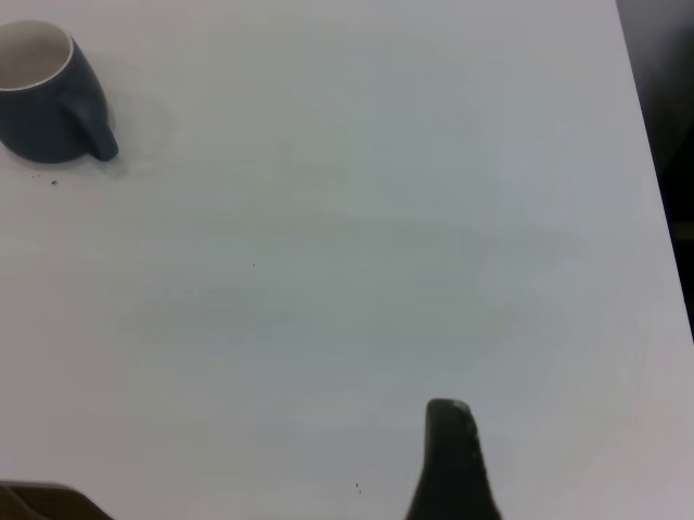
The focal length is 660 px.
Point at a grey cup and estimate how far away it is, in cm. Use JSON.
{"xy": [49, 93], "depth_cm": 49.3}
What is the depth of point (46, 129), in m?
0.520
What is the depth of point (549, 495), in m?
0.446
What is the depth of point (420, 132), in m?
0.591
